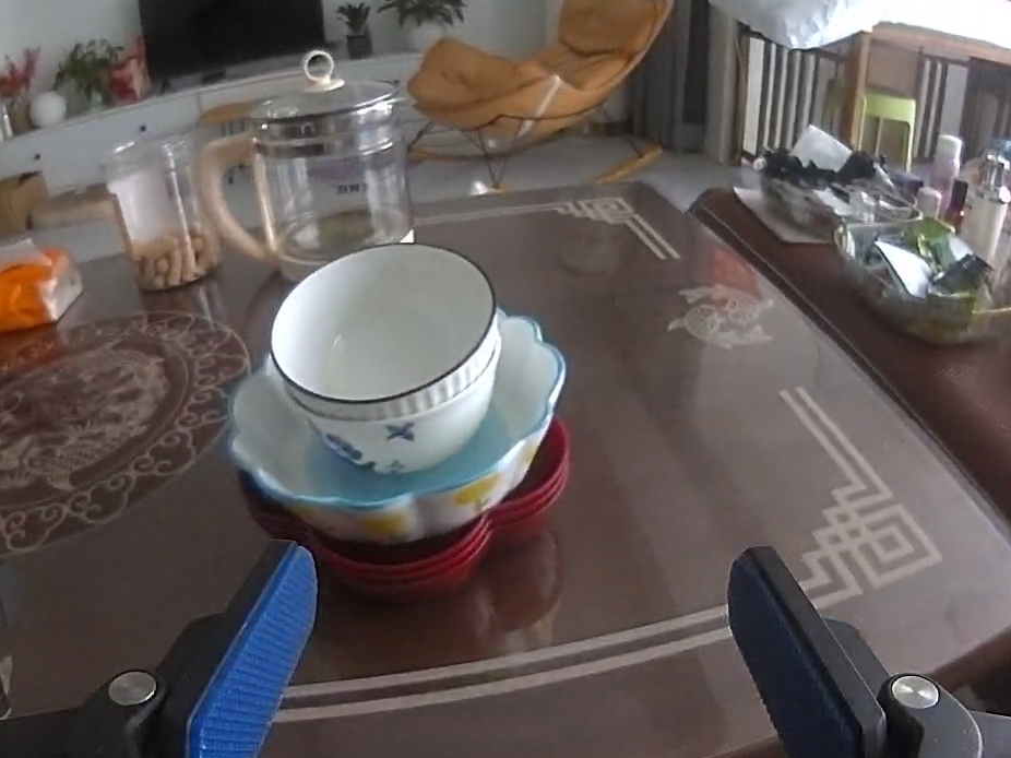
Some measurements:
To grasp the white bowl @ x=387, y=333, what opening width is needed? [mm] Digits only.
111

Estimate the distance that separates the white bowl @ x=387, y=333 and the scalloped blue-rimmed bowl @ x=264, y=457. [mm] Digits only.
89

